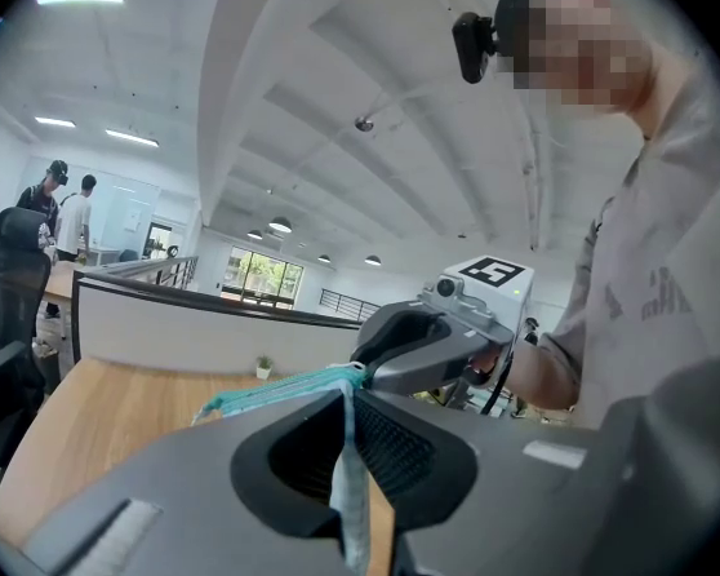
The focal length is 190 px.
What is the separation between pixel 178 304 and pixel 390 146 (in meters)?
3.749

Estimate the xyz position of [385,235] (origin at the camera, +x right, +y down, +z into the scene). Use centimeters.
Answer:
(90.8, -188.5, 688.6)

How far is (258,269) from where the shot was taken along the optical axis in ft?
19.870

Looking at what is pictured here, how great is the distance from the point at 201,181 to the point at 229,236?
4.276 meters

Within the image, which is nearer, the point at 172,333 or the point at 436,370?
the point at 436,370

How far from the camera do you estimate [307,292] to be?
677.2cm

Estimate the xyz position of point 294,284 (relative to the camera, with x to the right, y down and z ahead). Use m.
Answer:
(-2.276, -0.125, 6.591)

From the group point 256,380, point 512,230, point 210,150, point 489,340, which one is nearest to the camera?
point 489,340

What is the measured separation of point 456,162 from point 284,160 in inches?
139.35

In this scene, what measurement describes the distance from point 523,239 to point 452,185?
2.688 metres

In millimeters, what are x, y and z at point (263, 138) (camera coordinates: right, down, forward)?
(-1914, -3081, 3187)

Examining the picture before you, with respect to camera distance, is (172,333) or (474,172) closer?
(172,333)

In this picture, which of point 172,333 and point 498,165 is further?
point 498,165

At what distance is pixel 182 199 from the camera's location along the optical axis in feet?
11.966

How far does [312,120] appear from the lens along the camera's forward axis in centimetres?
259.9

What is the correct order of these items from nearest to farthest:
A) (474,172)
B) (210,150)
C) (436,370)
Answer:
(436,370) → (210,150) → (474,172)

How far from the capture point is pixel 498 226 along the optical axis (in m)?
4.413

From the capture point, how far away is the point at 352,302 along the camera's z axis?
7.111 meters

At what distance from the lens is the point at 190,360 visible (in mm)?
523

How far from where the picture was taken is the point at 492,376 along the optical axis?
0.148 metres

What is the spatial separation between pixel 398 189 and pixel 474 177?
1.661 m

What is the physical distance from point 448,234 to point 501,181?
299.5cm

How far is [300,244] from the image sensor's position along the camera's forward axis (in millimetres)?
6544
